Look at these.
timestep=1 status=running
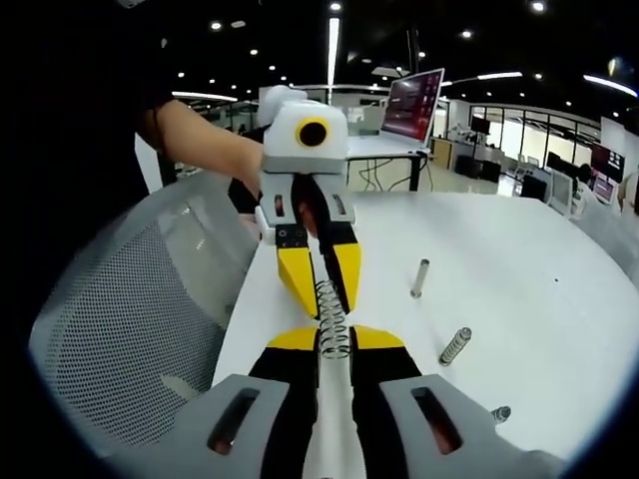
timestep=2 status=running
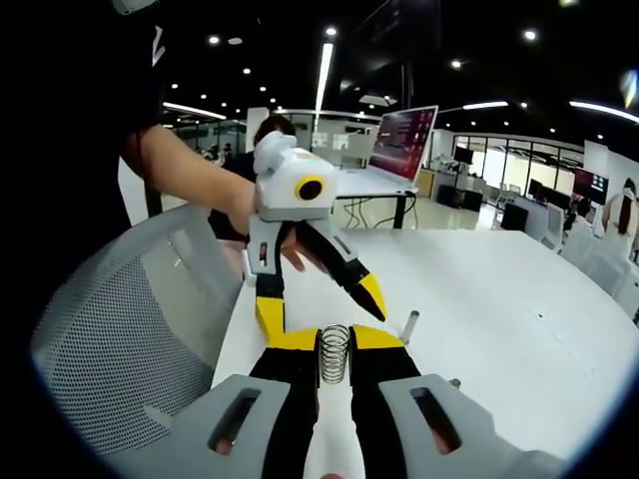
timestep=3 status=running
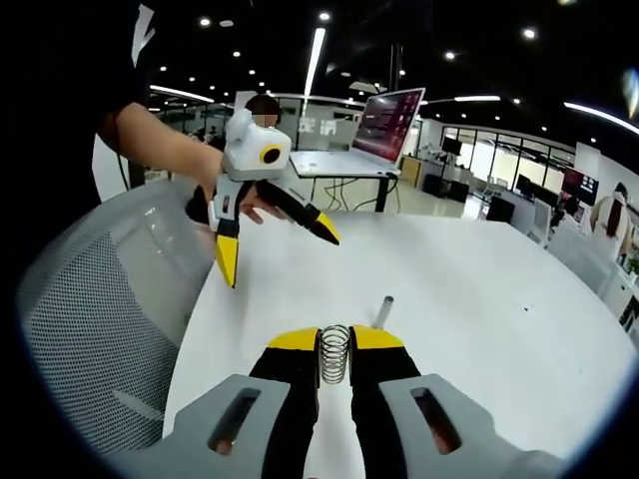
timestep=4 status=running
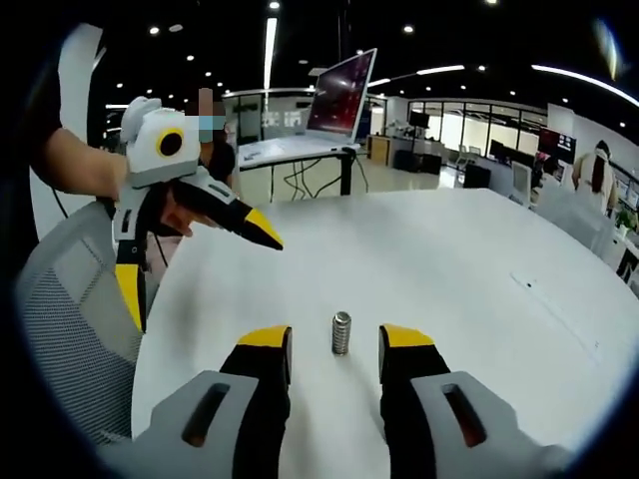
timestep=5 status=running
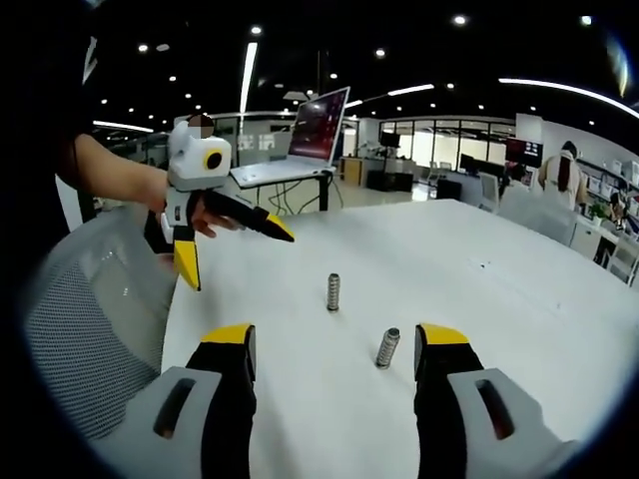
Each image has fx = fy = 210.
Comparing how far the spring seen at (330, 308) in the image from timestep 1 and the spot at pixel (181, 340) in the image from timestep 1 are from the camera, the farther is the spot at pixel (181, 340) in the image from timestep 1.
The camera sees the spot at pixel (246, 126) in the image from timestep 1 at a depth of 189.7 inches.
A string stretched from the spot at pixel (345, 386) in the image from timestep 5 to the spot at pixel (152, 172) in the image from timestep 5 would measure 13.6 inches.
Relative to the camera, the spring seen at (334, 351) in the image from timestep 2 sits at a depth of 4.2 inches.
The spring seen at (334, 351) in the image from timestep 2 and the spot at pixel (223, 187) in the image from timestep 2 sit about 8.9 inches from each other.
